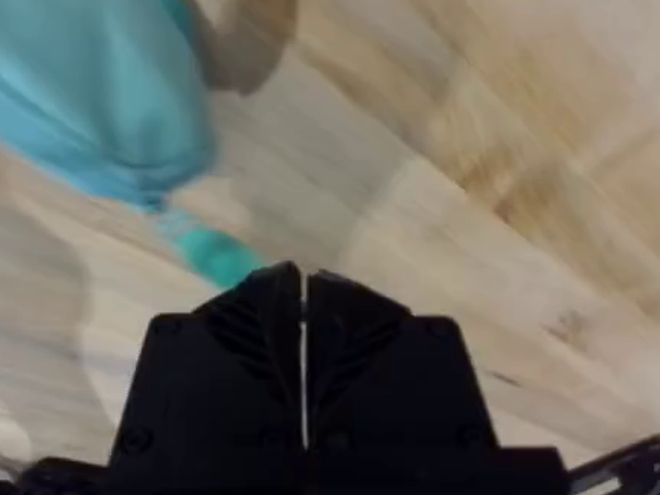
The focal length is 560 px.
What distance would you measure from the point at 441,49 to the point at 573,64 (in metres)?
0.065

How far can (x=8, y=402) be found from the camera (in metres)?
0.377

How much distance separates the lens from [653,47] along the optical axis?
0.855 ft

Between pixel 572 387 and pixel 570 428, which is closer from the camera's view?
pixel 572 387

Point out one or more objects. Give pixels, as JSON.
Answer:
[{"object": "bag", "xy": [52, 72]}]

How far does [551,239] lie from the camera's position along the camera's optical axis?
0.348 m

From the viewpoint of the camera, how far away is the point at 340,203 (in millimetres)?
297

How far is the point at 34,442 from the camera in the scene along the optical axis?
0.422 metres

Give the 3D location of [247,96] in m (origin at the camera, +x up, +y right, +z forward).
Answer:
(0.066, -0.036, 0.243)

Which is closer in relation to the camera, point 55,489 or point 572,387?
point 55,489

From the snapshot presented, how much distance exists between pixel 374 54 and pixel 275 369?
15.0 centimetres

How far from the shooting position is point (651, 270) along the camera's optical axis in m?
0.388

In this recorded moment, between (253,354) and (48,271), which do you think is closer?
(253,354)

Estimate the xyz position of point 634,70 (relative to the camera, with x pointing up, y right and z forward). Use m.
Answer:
(0.083, 0.142, 0.268)

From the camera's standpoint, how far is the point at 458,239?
1.094ft

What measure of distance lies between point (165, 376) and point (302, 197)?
0.158 meters

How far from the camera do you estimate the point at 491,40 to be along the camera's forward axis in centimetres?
24.3

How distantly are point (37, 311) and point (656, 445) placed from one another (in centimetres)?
59.9
